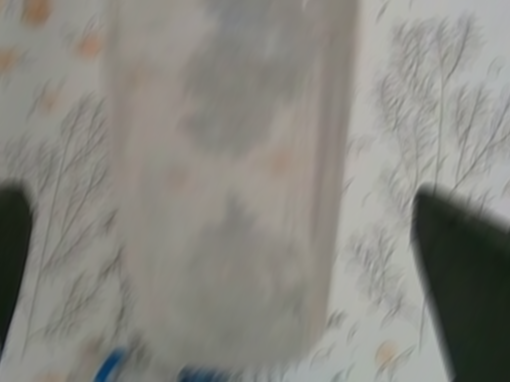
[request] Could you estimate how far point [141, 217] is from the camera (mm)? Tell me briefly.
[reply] Point [141, 217] sits about 349 millimetres away.
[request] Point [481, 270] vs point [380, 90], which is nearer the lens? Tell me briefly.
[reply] Looks like point [481, 270].
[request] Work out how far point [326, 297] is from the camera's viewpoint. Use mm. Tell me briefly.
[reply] The depth is 334 millimetres.
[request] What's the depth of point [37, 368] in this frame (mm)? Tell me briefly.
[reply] Estimated at 360 millimetres.
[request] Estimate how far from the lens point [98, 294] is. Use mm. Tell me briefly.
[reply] Roughly 354 millimetres.
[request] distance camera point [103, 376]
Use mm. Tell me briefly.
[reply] Its depth is about 312 millimetres.
